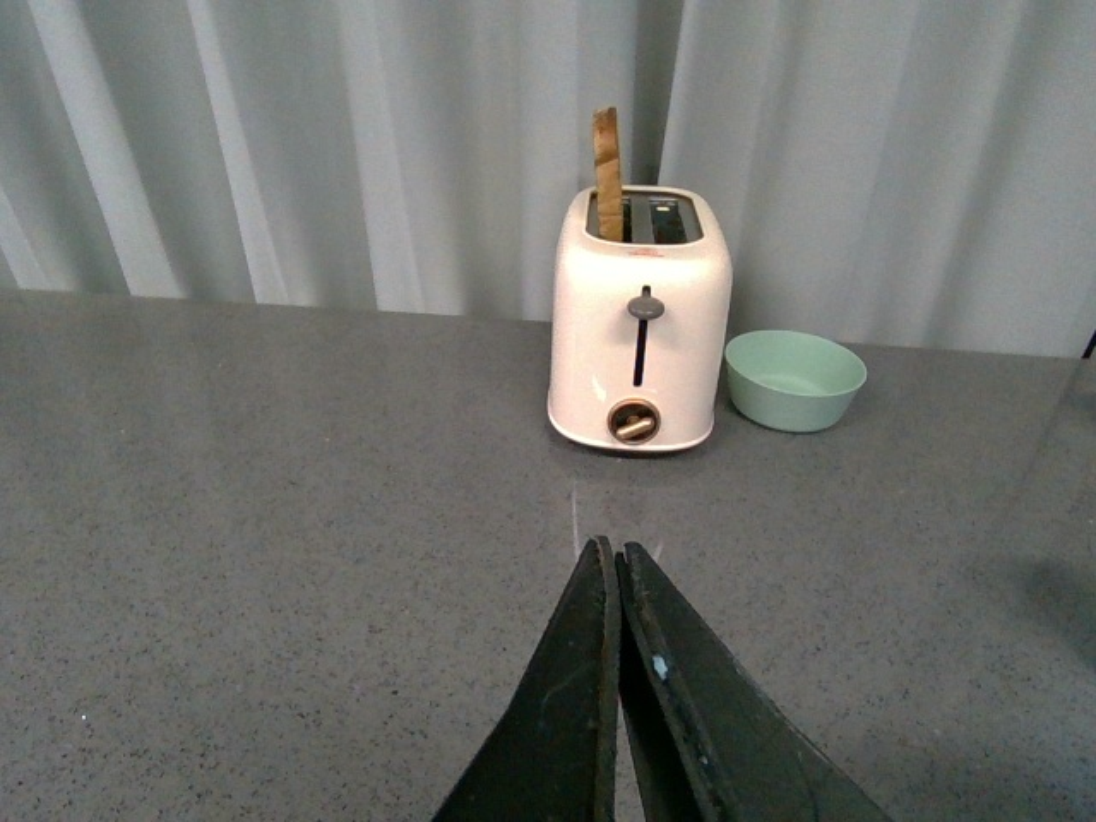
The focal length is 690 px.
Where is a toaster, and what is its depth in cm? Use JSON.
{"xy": [641, 307], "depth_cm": 44.6}
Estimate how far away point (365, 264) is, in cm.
77.1
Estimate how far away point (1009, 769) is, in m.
0.332
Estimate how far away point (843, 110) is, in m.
0.610
